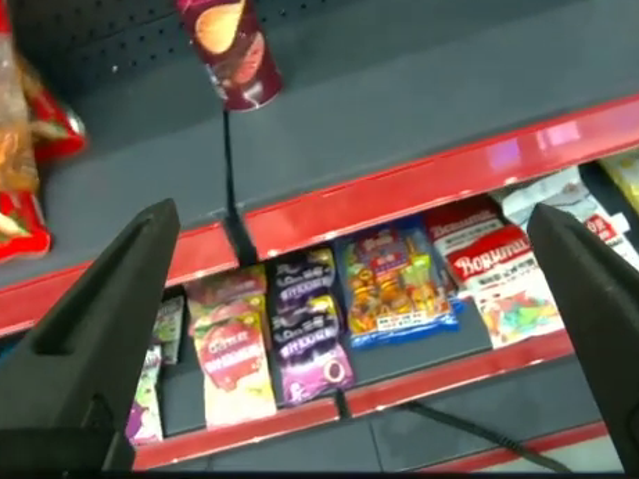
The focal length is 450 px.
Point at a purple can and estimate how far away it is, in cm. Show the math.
Pixel: (309, 352)
Edges: (272, 333), (340, 321)
Span in pixels = sqrt((340 - 272)^2 + (333 - 321)^2) = 69 px
Real span: about 11.4 cm
Depth = focal length * real span / span in pixels = 450 * 11.4 / 69 = 74.3 cm
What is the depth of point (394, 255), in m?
0.738
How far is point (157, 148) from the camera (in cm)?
43.4
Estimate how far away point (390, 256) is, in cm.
73.8
